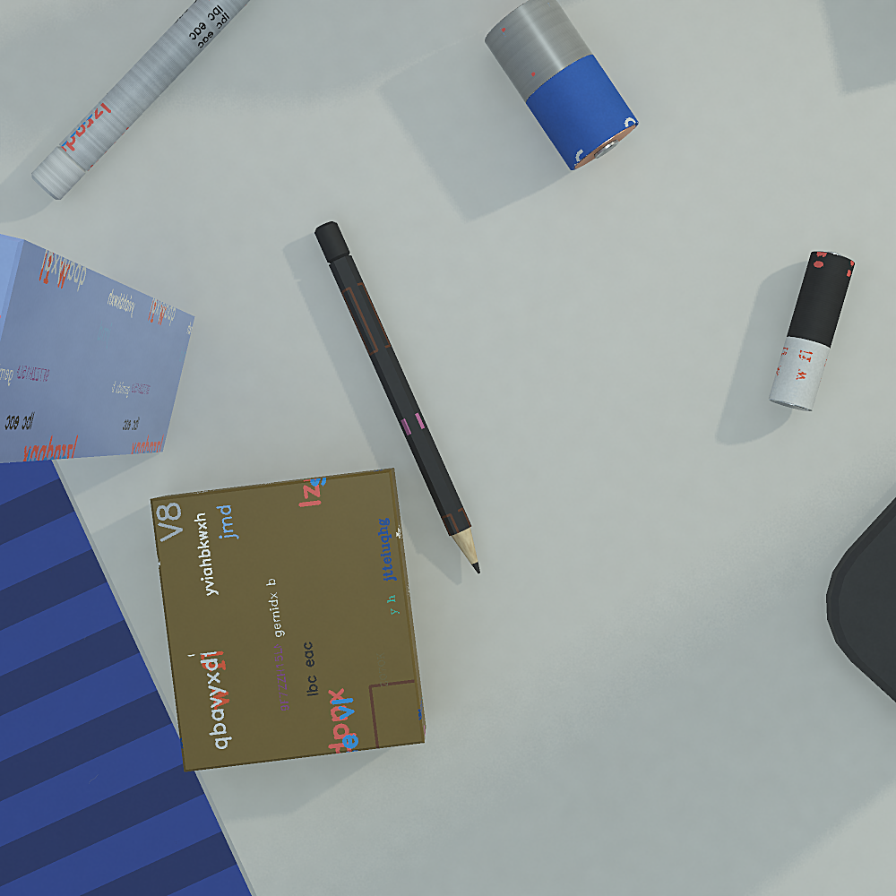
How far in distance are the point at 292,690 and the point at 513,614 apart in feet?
0.255

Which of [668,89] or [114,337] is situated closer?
[114,337]

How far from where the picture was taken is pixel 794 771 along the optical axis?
0.485m

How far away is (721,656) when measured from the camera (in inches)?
19.10

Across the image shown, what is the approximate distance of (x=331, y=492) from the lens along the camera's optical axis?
18.02 inches

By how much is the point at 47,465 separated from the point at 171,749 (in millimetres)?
236

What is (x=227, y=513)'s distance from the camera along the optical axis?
458 mm

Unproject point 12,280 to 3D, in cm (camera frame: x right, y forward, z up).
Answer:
(-8.6, 29.0, 3.3)

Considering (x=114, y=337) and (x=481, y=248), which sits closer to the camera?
(x=114, y=337)

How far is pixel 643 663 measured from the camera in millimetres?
485

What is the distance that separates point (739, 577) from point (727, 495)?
27 millimetres

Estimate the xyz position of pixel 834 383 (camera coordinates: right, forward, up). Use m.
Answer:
(0.127, 0.484, 0.021)

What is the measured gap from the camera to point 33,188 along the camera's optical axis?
0.484m

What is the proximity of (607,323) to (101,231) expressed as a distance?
0.169m

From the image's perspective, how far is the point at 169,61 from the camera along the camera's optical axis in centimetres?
47.2

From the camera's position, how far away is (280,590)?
18.03 inches

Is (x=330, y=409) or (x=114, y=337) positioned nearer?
(x=114, y=337)
